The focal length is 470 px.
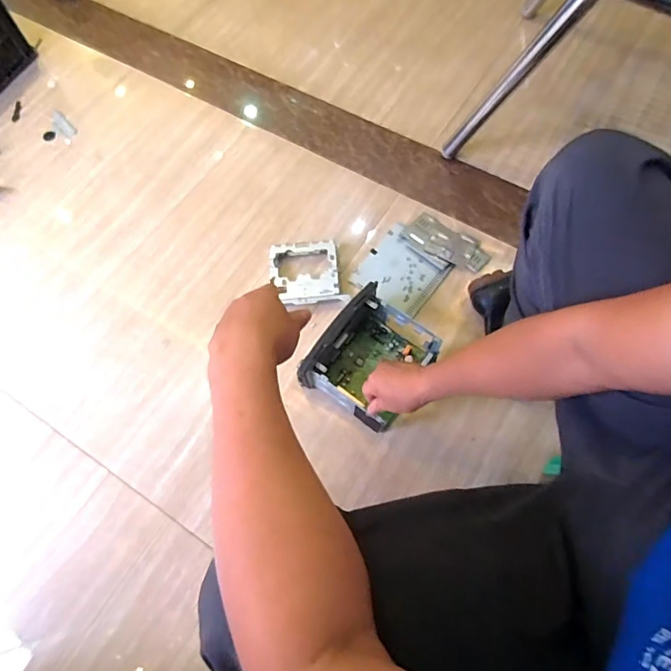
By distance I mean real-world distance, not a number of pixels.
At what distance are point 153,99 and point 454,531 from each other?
1234 millimetres

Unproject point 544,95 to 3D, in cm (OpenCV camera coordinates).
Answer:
(54.2, -62.4, 121.5)

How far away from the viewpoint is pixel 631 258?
0.467 meters

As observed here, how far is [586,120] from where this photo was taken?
116.3 centimetres

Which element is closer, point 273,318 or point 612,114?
point 273,318

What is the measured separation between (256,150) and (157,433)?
0.688 meters

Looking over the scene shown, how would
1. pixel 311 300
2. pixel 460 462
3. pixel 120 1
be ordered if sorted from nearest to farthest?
pixel 460 462
pixel 311 300
pixel 120 1

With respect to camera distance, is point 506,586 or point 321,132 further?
point 321,132

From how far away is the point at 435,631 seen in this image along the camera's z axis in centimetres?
36.5

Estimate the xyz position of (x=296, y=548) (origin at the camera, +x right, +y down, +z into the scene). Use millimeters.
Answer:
(-25, 134, 295)

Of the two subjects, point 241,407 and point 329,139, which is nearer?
point 241,407

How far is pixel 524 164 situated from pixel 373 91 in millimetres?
417

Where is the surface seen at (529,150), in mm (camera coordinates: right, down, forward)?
(461, -438, 1110)

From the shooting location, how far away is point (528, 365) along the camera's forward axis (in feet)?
1.641

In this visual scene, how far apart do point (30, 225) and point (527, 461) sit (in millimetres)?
1142

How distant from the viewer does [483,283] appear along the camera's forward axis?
35.35 inches

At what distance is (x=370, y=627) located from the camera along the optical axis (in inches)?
12.17

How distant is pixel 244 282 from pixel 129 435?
1.227ft

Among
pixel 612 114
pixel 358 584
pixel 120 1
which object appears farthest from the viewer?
pixel 120 1

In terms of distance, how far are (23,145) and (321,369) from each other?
98.8cm

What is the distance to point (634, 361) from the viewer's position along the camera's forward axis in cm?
37.7

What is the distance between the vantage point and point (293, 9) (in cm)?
139.9

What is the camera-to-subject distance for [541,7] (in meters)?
1.269
